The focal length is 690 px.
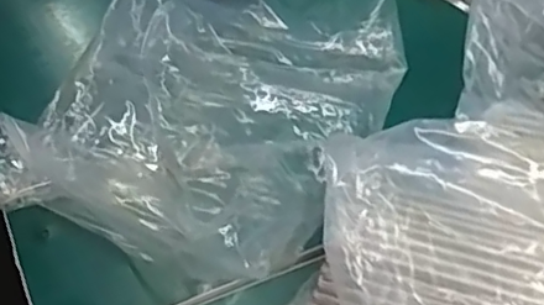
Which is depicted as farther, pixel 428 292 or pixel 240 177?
pixel 240 177

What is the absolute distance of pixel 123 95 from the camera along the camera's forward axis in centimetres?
56.7

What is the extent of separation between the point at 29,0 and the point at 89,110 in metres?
0.370

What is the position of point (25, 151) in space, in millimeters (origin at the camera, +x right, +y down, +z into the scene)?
(-176, 0, 478)

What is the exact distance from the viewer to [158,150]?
20.98 inches

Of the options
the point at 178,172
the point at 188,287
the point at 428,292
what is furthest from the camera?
the point at 178,172

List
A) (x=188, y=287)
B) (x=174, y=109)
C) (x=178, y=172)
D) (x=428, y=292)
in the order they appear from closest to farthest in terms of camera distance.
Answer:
(x=428, y=292) < (x=188, y=287) < (x=178, y=172) < (x=174, y=109)

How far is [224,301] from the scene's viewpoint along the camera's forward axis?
447 millimetres

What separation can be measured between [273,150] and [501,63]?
0.168m

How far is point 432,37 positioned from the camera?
2.442ft

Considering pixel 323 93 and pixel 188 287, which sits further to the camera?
pixel 323 93

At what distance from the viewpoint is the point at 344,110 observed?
1.805 feet

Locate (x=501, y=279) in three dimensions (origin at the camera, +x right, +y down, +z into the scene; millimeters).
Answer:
(115, 64, 378)

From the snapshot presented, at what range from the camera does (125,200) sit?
0.503 meters

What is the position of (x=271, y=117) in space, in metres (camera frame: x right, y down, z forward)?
(-0.001, -0.028, 0.555)

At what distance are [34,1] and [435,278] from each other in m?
0.655

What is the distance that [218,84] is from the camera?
59.5 centimetres

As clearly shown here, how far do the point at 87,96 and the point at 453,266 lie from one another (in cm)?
31.8

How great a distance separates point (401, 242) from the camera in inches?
14.98

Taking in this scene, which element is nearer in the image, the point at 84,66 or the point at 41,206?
the point at 41,206

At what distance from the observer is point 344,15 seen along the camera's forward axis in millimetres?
605

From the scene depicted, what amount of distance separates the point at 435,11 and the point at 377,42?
0.160m

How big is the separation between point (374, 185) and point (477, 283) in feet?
0.233
